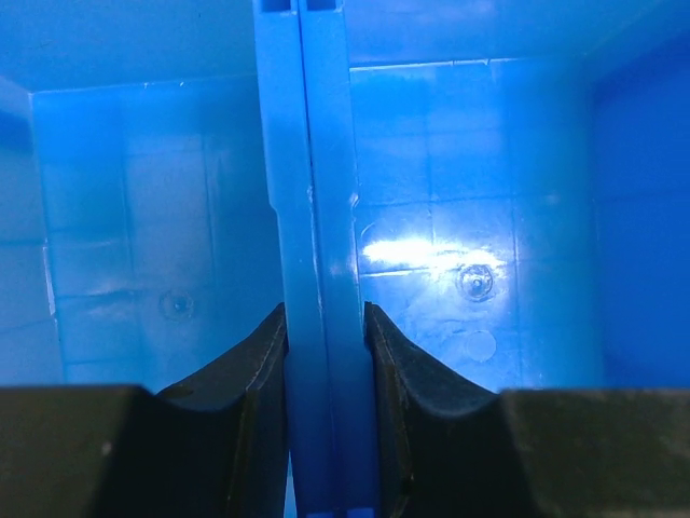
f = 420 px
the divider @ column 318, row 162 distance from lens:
108 mm
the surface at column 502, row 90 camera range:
211 mm
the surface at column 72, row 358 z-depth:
216 mm
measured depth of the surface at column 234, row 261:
214 mm
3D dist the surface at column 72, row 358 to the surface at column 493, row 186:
233 mm
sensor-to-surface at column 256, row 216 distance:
211 mm
